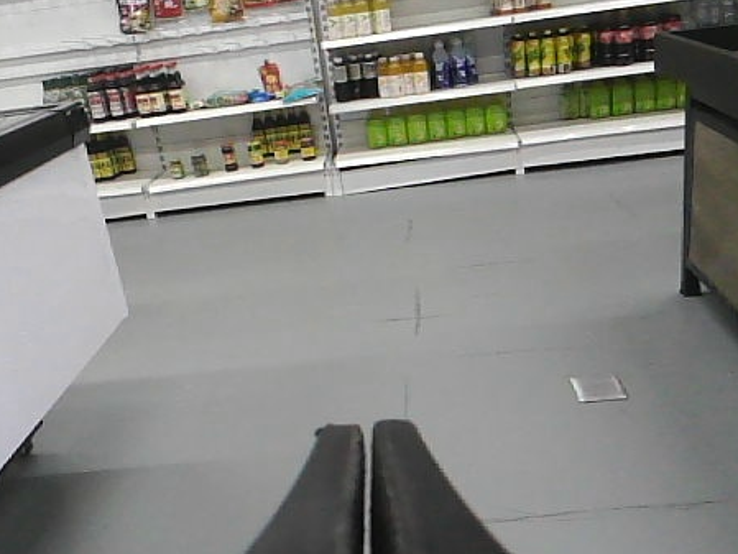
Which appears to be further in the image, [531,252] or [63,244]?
[531,252]

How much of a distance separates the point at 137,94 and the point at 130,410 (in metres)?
2.231

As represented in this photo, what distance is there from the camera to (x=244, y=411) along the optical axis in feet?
6.933

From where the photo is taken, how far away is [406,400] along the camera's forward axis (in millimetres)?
2068

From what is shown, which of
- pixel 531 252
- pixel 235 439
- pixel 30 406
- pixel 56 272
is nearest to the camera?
pixel 30 406

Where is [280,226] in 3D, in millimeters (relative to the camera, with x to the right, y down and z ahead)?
(-402, -229, 3651)

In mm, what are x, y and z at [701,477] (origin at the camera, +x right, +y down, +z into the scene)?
(660, 400, 1638)

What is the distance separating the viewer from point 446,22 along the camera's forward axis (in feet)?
13.368

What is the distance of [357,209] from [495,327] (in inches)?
58.13

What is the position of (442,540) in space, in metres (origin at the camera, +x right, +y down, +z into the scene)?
(0.008, 0.027, 0.085)

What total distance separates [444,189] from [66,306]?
244.7 cm

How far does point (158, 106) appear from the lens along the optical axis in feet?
13.116

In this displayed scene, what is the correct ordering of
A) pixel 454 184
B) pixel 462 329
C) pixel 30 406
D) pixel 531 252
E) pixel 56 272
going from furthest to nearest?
pixel 454 184, pixel 531 252, pixel 462 329, pixel 56 272, pixel 30 406

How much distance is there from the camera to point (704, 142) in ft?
6.963

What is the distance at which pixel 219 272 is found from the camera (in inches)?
125.61

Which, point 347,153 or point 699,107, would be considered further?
point 347,153

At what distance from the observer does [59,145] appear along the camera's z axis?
168.3cm

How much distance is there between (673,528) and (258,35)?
130.56 inches

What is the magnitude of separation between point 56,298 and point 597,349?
136.7 cm

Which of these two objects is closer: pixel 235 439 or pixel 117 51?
pixel 235 439

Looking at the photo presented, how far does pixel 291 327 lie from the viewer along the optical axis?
2576 mm

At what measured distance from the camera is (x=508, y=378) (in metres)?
2.100

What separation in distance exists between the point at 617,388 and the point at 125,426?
4.115 ft
